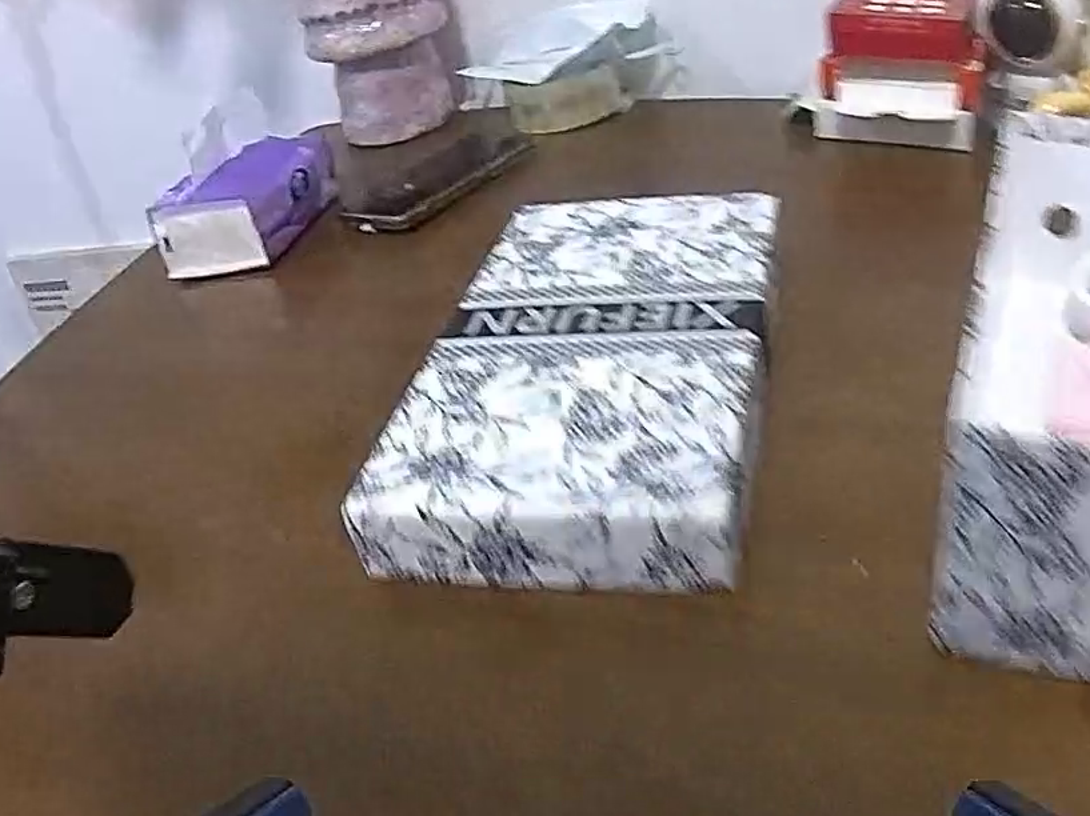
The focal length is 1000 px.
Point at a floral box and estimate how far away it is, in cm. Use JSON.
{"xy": [577, 436], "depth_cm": 40.5}
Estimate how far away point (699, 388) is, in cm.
41.6
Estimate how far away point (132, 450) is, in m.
0.535
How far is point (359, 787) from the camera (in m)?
0.341
